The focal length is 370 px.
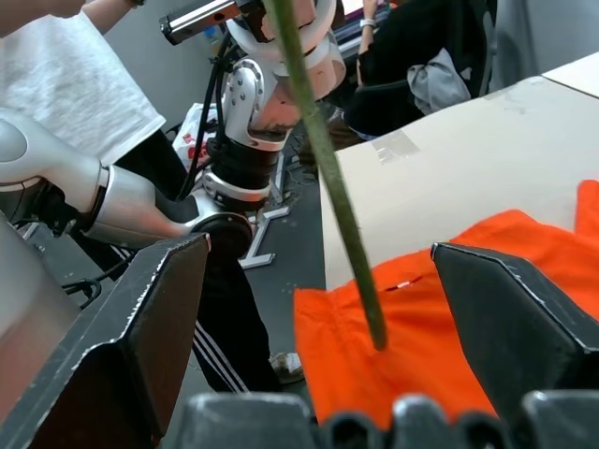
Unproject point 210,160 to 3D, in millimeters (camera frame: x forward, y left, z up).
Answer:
(337, 77, 58)

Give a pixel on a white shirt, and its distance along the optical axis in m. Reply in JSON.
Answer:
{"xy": [65, 103], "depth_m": 0.781}

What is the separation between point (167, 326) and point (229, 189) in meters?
0.270

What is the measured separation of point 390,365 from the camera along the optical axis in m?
0.267

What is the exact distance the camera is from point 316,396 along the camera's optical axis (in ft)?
0.852

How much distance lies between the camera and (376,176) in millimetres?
545

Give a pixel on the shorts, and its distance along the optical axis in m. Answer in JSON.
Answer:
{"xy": [421, 354], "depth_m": 0.265}

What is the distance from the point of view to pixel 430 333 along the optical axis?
0.916ft

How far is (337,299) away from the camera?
0.344 meters

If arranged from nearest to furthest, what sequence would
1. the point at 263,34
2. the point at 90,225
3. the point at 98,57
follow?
the point at 263,34 < the point at 90,225 < the point at 98,57

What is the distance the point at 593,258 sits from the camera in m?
0.271

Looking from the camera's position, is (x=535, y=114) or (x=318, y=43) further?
(x=535, y=114)

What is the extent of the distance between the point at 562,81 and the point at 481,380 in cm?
61.6

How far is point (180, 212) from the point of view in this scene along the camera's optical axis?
13.42 inches

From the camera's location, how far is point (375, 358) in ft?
0.909

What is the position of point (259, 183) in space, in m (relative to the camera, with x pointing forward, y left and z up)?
(0.336, 0.032, 0.036)

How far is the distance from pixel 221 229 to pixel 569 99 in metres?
0.490

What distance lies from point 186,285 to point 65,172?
0.258m

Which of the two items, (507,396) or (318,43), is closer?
(507,396)
